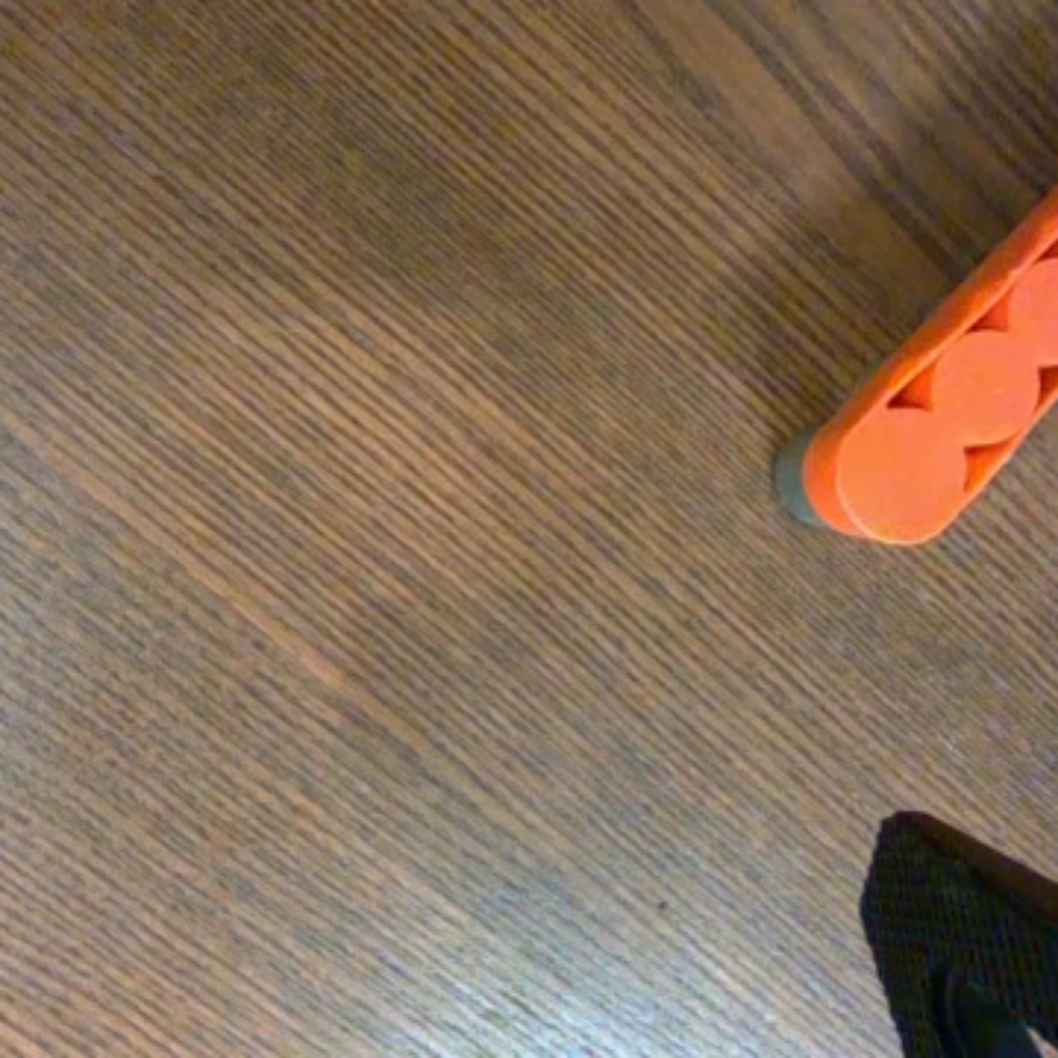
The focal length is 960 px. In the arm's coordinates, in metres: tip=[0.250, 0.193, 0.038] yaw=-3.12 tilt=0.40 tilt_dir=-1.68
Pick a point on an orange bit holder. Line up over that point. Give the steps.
Orange bit holder: at (880, 474)
Where the gripper would land: (398, 731)
Error right in the image ≈ 0.063 m
Error up in the image ≈ 0.040 m
Image right, in the arm's axes = (cos(yaw), sin(yaw)) = (cos(-3.12), sin(-3.12)) = (-1.000, -0.022)
Image up, in the arm's axes = (-sin(yaw), cos(yaw)) = (0.022, -1.000)
Move = error right × image right + error up × image up = 0.063 × (-1.000, -0.022) + 0.040 × (0.022, -1.000) = (-0.062, -0.041) m
New position = tip + move = (0.250, 0.193) + (-0.062, -0.041) = (0.188, 0.152) m
Distance to move = √((-0.062)² + (-0.041)²) = 0.074 m
Lined up to begin with (within 0.02 m)? 0.074 ≥ 0.02, so no
